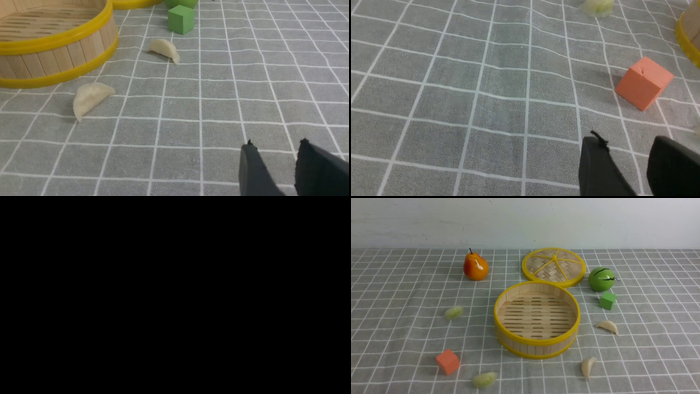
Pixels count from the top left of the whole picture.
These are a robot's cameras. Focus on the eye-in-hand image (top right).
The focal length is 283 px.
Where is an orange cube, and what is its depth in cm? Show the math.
Position in the image: (643, 83)
Endpoints: (630, 102), (657, 64)
Apparent span = sqrt((657 - 630)^2 + (102 - 64)^2) = 47 px
Actual span: about 4.7 cm
Depth = focal length * actual span / apparent span = 283 * 4.7 / 47 = 28.3 cm
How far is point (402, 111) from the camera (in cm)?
22.7
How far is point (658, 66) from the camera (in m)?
0.29
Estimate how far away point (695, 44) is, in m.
0.38
